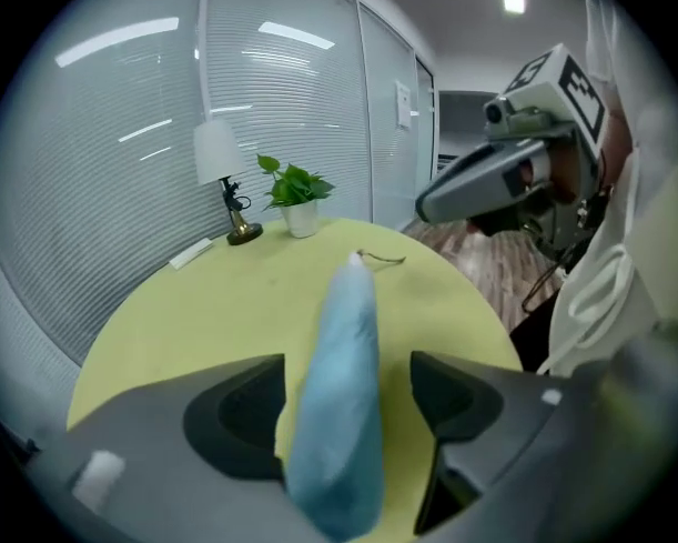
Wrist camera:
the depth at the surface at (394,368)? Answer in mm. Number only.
162
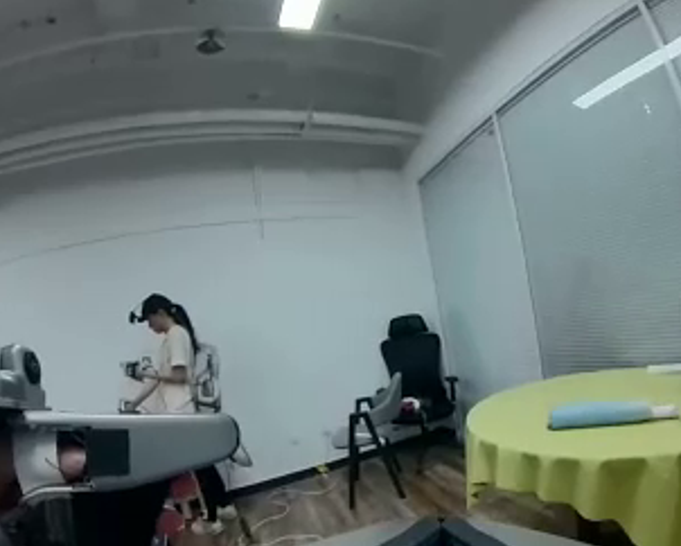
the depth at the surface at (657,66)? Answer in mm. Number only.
988
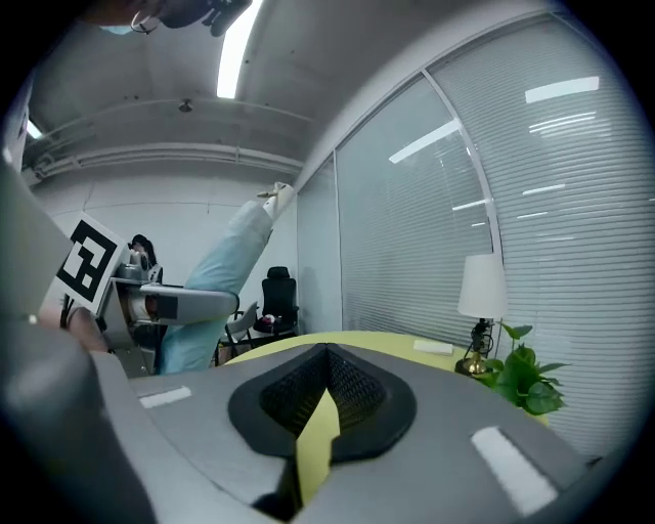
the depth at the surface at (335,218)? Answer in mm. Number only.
1434
